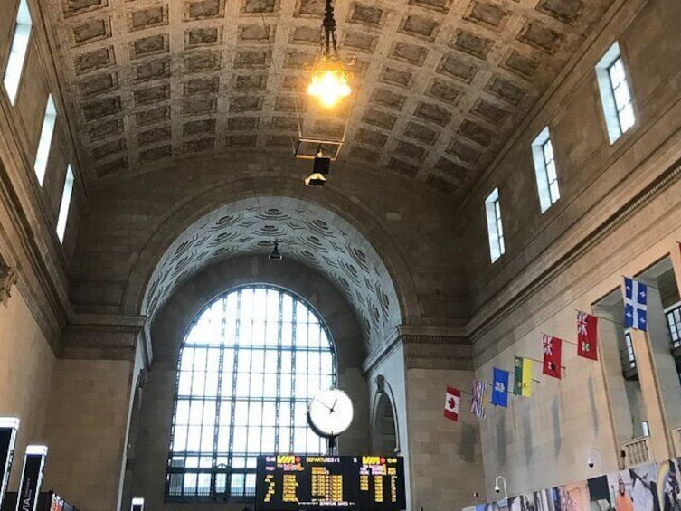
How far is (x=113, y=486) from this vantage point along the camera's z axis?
17840 millimetres

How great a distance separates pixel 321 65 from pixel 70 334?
36.5ft

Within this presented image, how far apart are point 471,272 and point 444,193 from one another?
10.2ft

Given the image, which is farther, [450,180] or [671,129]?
[450,180]

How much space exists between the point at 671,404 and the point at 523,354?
5.37 m

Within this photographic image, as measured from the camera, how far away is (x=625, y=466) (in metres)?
13.4

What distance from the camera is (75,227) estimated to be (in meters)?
20.4

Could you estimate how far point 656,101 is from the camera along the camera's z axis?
13368 millimetres

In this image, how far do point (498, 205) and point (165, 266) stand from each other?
10.9 metres

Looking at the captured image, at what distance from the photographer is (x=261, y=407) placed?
2736 centimetres

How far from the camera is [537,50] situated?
16728 mm

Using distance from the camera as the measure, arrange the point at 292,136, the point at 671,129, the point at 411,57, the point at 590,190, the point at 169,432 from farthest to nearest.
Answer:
1. the point at 169,432
2. the point at 292,136
3. the point at 411,57
4. the point at 590,190
5. the point at 671,129

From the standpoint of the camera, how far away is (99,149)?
19.9 meters

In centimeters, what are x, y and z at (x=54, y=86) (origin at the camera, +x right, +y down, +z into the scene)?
(-683, -404, 1616)

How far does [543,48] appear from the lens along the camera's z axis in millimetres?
16620

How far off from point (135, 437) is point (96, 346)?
692 centimetres

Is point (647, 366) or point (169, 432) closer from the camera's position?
point (647, 366)

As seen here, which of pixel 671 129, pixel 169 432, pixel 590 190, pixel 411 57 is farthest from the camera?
pixel 169 432

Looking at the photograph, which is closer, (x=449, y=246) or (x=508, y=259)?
(x=508, y=259)

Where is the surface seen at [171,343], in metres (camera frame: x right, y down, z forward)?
(-6.81, 3.53, 27.27)

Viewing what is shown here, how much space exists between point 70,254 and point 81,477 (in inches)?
252

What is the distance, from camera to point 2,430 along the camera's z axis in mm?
10138

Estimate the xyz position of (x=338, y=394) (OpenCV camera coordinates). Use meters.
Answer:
(-0.04, 3.36, 16.41)
